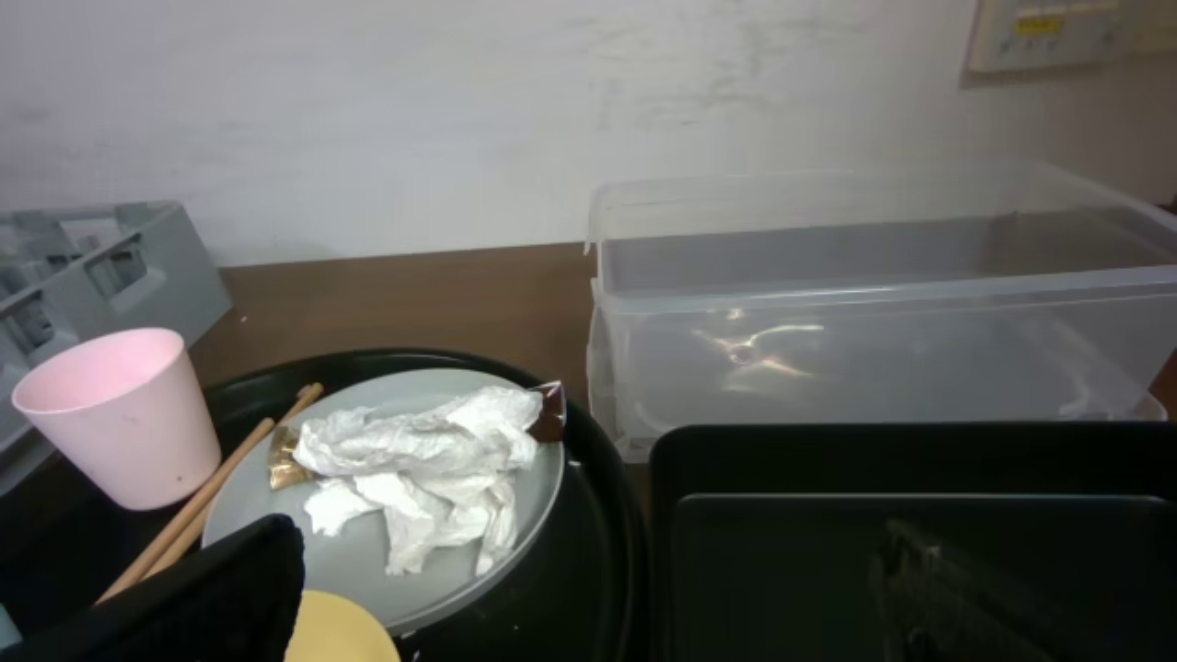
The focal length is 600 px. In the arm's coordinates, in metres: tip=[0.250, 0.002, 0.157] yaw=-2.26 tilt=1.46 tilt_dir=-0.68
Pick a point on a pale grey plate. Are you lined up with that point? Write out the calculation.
Pale grey plate: at (411, 600)
Going straight down, the gripper lands: below the picture
Offset right in the picture ≈ -0.095 m
Offset up in the picture ≈ 0.107 m
Picture right, in the arm's axes = (cos(yaw), sin(yaw)) = (cos(-2.26), sin(-2.26)) = (-0.636, -0.772)
Picture up, in the arm's axes = (-sin(yaw), cos(yaw)) = (0.772, -0.636)
Move = offset right × picture right + offset up × picture up = -0.095 × (-0.636, -0.772) + 0.107 × (0.772, -0.636) = (0.143, 0.005) m
Goal = tip + move = (0.250, 0.002) + (0.143, 0.005) = (0.393, 0.007) m
Length of the move = √(0.143² + 0.005²) = 0.143 m
Lined up (within 0.02 m)? 0.143 ≥ 0.02, so no
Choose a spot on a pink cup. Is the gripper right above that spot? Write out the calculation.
Pink cup: at (113, 401)
Going straight down, the gripper lands: below the picture
Offset right in the picture ≈ -0.240 m
Offset up in the picture ≈ 0.166 m
Picture right, in the arm's axes = (cos(yaw), sin(yaw)) = (cos(-2.26), sin(-2.26)) = (-0.636, -0.772)
Picture up, in the arm's axes = (-sin(yaw), cos(yaw)) = (0.772, -0.636)
Move = offset right × picture right + offset up × picture up = -0.240 × (-0.636, -0.772) + 0.166 × (0.772, -0.636) = (0.281, 0.080) m
Goal = tip + move = (0.250, 0.002) + (0.281, 0.080) = (0.531, 0.082) m
Length of the move = √(0.281² + 0.080²) = 0.292 m
Lined up (within 0.02 m)? 0.292 ≥ 0.02, so no
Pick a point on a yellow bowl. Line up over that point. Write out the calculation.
Yellow bowl: at (341, 635)
Going straight down, the gripper lands: below the picture
Offset right in the picture ≈ -0.095 m
Offset up in the picture ≈ 0.058 m
Picture right, in the arm's axes = (cos(yaw), sin(yaw)) = (cos(-2.26), sin(-2.26)) = (-0.636, -0.772)
Picture up, in the arm's axes = (-sin(yaw), cos(yaw)) = (0.772, -0.636)
Move = offset right × picture right + offset up × picture up = -0.095 × (-0.636, -0.772) + 0.058 × (0.772, -0.636) = (0.105, 0.036) m
Goal = tip + move = (0.250, 0.002) + (0.105, 0.036) = (0.355, 0.038) m
Length of the move = √(0.105² + 0.036²) = 0.111 m
Lined up before moving (within 0.02 m)? 0.111 ≥ 0.02, so no
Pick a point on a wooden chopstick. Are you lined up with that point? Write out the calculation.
Wooden chopstick: at (186, 525)
Going straight down, the gripper lands: below the picture
Offset right in the picture ≈ -0.232 m
Offset up in the picture ≈ 0.155 m
Picture right, in the arm's axes = (cos(yaw), sin(yaw)) = (cos(-2.26), sin(-2.26)) = (-0.636, -0.772)
Picture up, in the arm's axes = (-sin(yaw), cos(yaw)) = (0.772, -0.636)
Move = offset right × picture right + offset up × picture up = -0.232 × (-0.636, -0.772) + 0.155 × (0.772, -0.636) = (0.267, 0.081) m
Goal = tip + move = (0.250, 0.002) + (0.267, 0.081) = (0.517, 0.083) m
Length of the move = √(0.267² + 0.081²) = 0.279 m
Lined up (within 0.02 m)? 0.279 ≥ 0.02, so no
